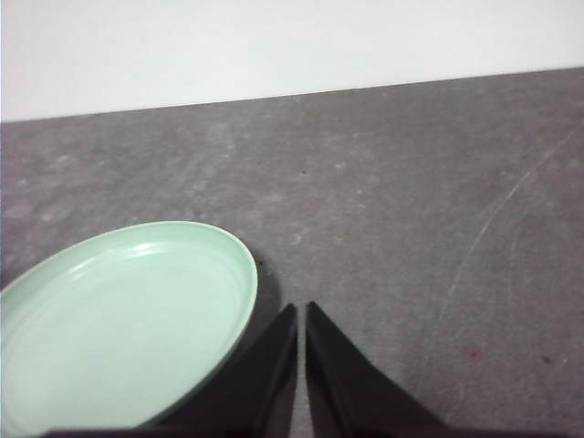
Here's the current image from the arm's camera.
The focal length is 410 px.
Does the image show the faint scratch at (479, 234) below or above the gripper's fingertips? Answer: In the image, the faint scratch at (479, 234) is above the gripper's fingertips.
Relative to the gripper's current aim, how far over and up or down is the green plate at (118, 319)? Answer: Approximately 13.3 cm left and 10.7 cm down.
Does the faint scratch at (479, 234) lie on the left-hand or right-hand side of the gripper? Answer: My answer: right.
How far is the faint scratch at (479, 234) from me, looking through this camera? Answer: The depth is 32.9 cm.
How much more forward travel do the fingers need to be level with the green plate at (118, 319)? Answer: 15.1 cm ahead.
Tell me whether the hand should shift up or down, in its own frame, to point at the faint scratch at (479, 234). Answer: It's down.
